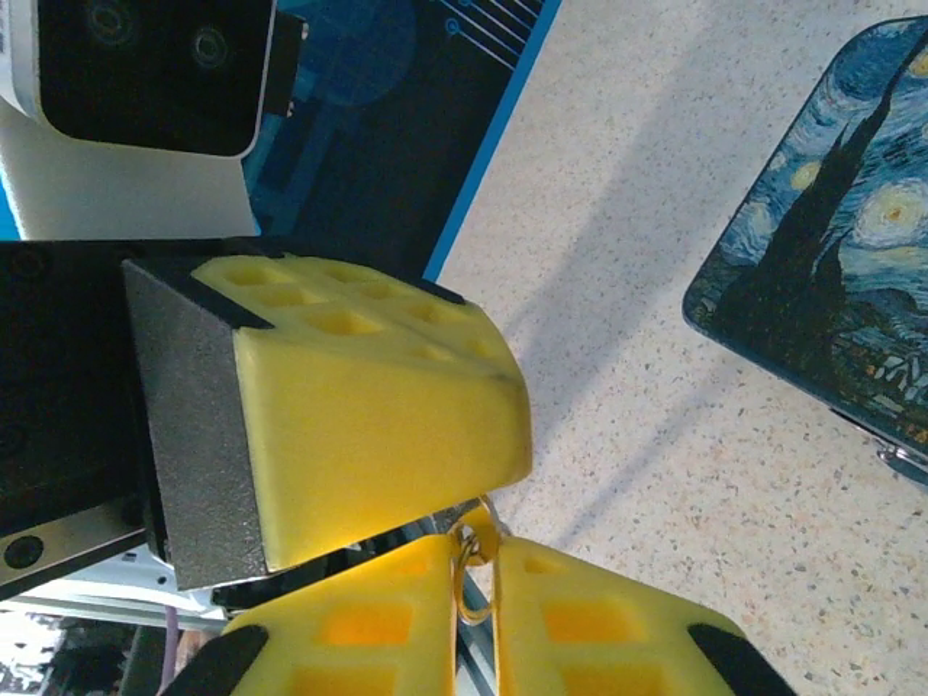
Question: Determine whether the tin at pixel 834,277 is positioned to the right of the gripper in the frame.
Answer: yes

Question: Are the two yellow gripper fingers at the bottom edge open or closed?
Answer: Closed or nearly closed

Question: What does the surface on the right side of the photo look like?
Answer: A pale, speckled countertop

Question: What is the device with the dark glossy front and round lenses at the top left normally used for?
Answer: It looks like a camera, which is used for capturing images.

